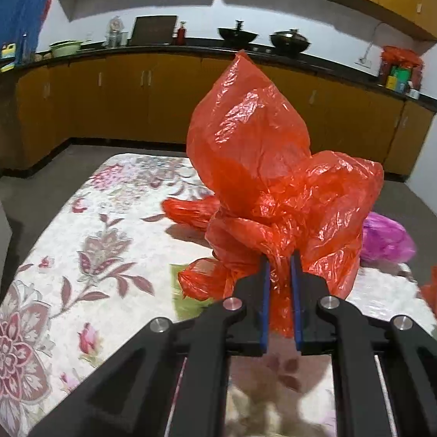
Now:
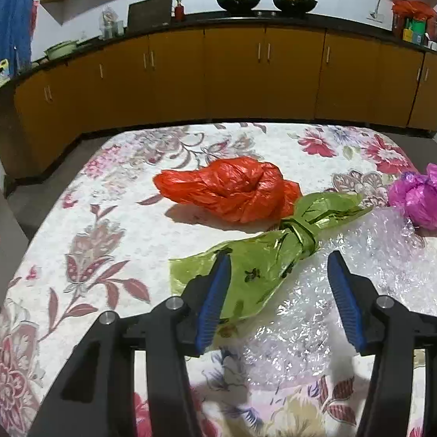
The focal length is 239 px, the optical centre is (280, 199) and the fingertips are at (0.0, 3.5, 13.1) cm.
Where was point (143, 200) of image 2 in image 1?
[146, 217]
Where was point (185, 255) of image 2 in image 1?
[180, 263]
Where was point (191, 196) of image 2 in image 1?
[189, 221]
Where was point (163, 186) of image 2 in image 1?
[169, 210]
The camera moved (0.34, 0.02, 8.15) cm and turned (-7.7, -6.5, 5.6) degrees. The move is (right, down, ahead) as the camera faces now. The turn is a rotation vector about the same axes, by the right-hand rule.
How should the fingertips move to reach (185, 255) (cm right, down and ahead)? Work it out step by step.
Match in image 1: (180, 263)
Lens distortion: large, but it has little effect on this depth
With the camera's turn undone = (180, 263) rotated by (7.7, 6.5, -5.6) degrees = (217, 235)
Disparity in x = 217 − 185 = 32 px
Pixels from centre = 217 − 280 = -63 px
Depth = (focal length × move right − pixels from centre × move ahead) / disparity = (239 × 0.34 − (-63) × 8.15) / 32 = (81.26 − (-513.45)) / 32 = 594.71 / 32 = 18.6 cm
Right of the camera ≈ -8.0 cm
Down from the camera ≈ 4.8 cm
Offset = (right, down, depth) − fingertips = (-8.0, 4.8, 18.6) − (0.0, 3.5, 13.1) = (-8.0, 1.3, 5.5) cm
Is that point where the fingertips would close? no
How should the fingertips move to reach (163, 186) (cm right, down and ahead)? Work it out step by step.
Match in image 1: (169, 210)
Lens distortion: large, but it has little effect on this depth
With the camera's turn undone = (169, 210) rotated by (7.7, 6.5, -5.6) degrees = (200, 187)
Disparity in x = 200 − 163 = 37 px
Pixels from centre = 200 − 280 = -80 px
Depth = (focal length × move right − pixels from centre × move ahead) / disparity = (239 × 0.34 − (-80) × 8.15) / 37 = (81.26 − (-652)) / 37 = 733.26 / 37 = 19.8 cm
Right of the camera ≈ -10.6 cm
Down from the camera ≈ -1.2 cm
Offset = (right, down, depth) − fingertips = (-10.6, -1.2, 19.8) − (0.0, 3.5, 13.1) = (-10.6, -4.7, 6.7) cm
Is that point where the fingertips would close? no
